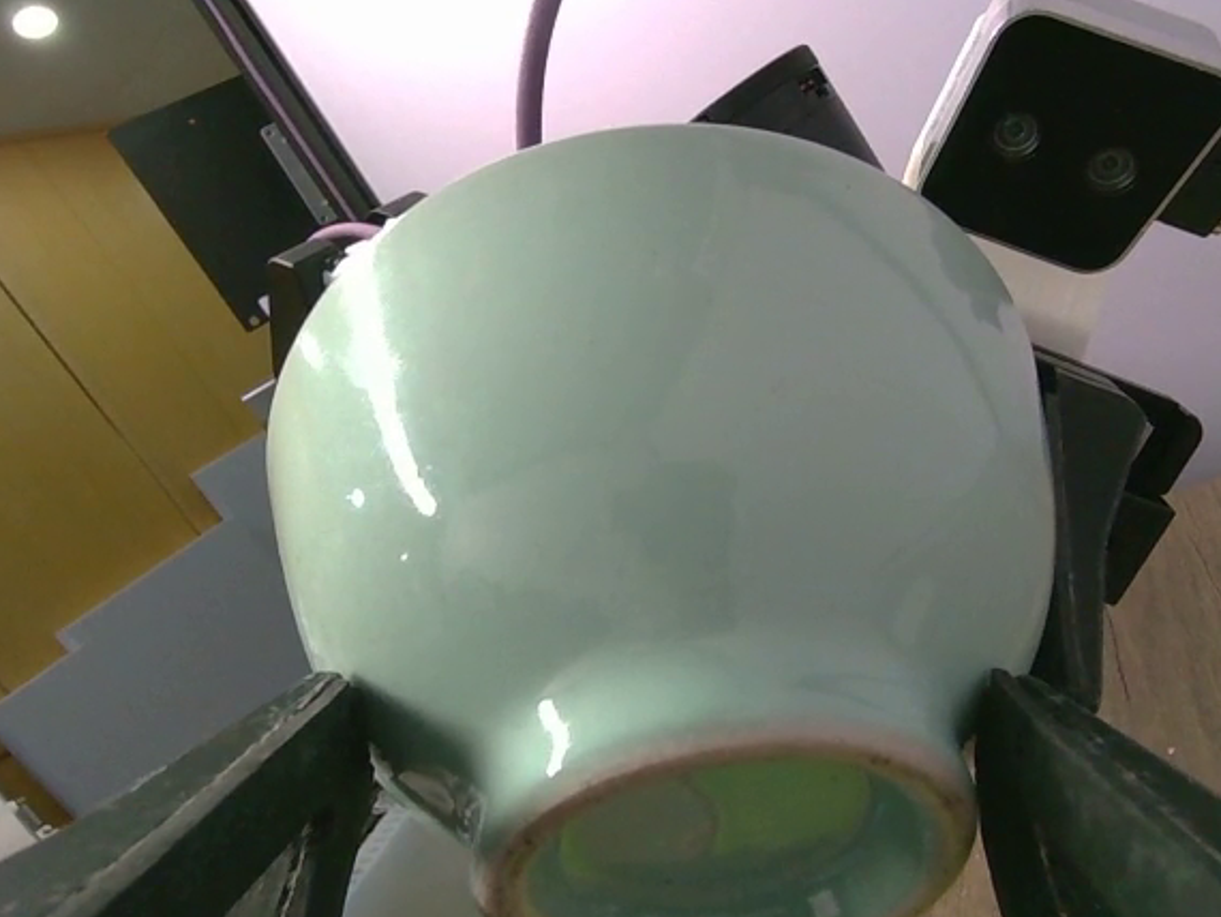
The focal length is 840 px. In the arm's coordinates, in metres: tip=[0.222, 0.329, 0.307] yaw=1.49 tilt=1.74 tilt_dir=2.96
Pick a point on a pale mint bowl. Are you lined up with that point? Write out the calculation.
Pale mint bowl: pixel (665, 444)
Where the gripper would land, going straight down: (673, 723)
Offset right in the picture ~ 0.015 m
Offset up in the picture ~ -0.004 m
Picture right, in the arm's axes = (cos(yaw), sin(yaw)) = (cos(1.49), sin(1.49)) = (0.081, 0.997)
Picture up, in the arm's axes = (-sin(yaw), cos(yaw)) = (-0.997, 0.081)
Move = offset right * picture right + offset up * picture up = 0.015 * (0.081, 0.997) + (-0.004) * (-0.997, 0.081) = (0.005, 0.015) m
Target = tip + move = (0.222, 0.329) + (0.005, 0.015) = (0.227, 0.344) m
Distance to move = sqrt(0.005**2 + 0.015**2) = 0.016 m
Lined up (within 0.02 m)? 0.016 < 0.02, so yes
